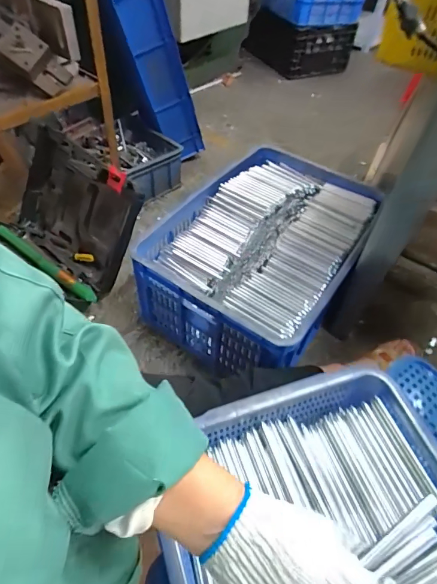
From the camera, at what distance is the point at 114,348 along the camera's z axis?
31.1cm

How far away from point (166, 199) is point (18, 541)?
1198 millimetres

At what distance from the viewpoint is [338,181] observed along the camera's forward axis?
109.0cm

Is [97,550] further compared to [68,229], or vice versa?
[68,229]

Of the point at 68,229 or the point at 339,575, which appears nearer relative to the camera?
the point at 339,575

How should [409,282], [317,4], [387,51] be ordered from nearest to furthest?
[387,51] < [409,282] < [317,4]

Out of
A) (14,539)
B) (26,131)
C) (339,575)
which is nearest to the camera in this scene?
(14,539)

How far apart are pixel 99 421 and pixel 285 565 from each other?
151 mm

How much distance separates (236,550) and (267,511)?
31mm

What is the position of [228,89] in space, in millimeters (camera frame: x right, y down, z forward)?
(55, -1060, 2003)

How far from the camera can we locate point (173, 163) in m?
1.27

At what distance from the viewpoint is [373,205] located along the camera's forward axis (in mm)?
1053

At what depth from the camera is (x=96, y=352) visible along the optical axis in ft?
0.94

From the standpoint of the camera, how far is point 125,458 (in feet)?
0.84

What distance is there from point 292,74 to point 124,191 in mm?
1657

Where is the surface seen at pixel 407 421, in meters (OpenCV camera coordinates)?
(0.257, 0.176, 0.519)

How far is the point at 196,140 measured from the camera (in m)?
1.38

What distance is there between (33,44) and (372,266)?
2.802 feet

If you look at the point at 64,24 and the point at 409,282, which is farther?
the point at 409,282

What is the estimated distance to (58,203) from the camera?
3.679ft

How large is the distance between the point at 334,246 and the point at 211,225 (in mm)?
311

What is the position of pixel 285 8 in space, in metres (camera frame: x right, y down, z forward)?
(0.320, -1.359, 1.836)

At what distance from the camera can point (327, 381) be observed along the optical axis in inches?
20.73
